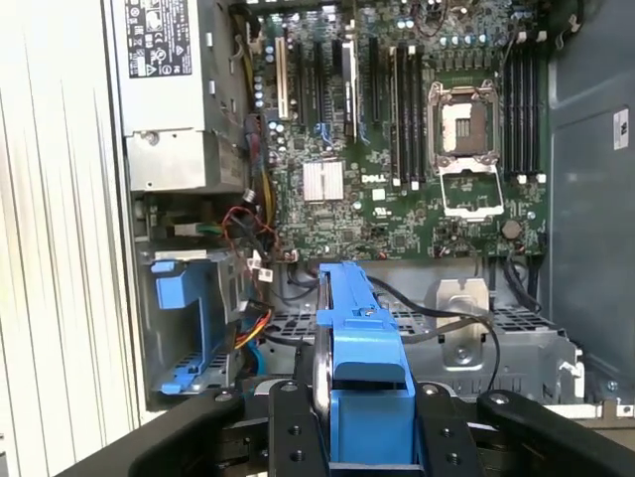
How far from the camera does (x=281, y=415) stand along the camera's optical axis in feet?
0.30

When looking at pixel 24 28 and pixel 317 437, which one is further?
pixel 24 28

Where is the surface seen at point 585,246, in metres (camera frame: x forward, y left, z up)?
(0.375, -0.259, -0.003)

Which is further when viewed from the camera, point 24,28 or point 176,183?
point 24,28

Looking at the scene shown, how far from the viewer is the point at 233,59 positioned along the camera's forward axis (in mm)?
390

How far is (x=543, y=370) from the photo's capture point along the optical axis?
362mm

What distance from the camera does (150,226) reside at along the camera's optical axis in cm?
33.9

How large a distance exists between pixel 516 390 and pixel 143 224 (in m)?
0.38

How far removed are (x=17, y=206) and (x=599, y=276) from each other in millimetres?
666

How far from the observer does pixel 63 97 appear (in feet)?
1.56

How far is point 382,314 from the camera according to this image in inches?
4.92

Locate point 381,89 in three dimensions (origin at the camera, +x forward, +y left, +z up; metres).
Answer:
(0.432, -0.071, 0.170)

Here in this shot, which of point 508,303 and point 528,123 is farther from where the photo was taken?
point 508,303

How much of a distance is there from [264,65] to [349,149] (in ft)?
0.44

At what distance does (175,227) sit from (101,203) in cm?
19.2

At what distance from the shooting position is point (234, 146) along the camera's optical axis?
38.7cm

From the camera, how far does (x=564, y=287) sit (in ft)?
1.36

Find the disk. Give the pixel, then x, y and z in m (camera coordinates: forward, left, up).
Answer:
(362, 378), at (0.101, -0.012, -0.034)
